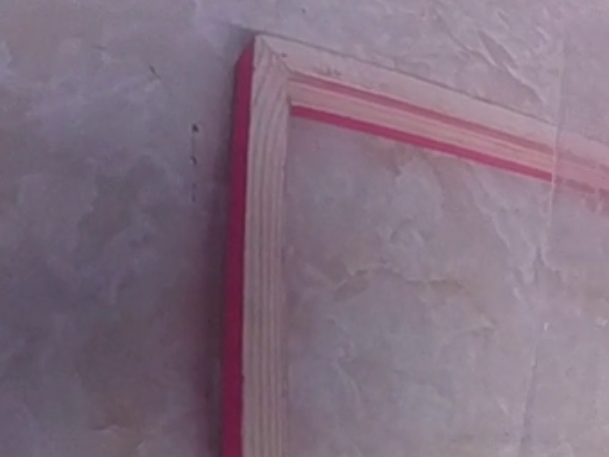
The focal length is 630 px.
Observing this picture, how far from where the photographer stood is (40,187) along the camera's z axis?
0.20m

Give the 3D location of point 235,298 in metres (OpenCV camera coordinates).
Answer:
(-0.023, 0.023, 0.211)

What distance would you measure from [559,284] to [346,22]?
15.9 centimetres

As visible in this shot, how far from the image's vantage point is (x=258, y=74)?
9.55 inches

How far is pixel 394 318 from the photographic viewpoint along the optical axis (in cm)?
23.8

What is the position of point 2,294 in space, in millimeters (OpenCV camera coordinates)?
(-93, 20, 180)

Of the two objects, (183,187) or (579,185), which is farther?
(579,185)

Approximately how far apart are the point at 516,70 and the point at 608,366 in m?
0.16

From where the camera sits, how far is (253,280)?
0.697 ft

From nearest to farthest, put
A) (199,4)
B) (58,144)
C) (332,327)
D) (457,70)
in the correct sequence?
(58,144) → (332,327) → (199,4) → (457,70)

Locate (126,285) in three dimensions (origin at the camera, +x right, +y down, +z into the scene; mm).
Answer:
(-57, 18, 198)

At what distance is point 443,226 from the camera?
0.865 feet

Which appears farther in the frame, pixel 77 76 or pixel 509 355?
pixel 509 355

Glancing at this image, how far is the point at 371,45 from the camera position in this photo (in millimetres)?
283

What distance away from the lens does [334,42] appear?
27.3 centimetres

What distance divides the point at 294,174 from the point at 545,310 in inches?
5.19

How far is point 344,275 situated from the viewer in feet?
0.77

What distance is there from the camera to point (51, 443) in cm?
17.1

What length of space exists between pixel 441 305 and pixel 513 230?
0.06 meters

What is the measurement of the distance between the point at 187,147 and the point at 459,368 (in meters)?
0.14

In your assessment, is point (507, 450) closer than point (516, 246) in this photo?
Yes

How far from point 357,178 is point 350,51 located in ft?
0.21

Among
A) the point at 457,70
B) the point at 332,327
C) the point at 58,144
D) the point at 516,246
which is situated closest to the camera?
the point at 58,144
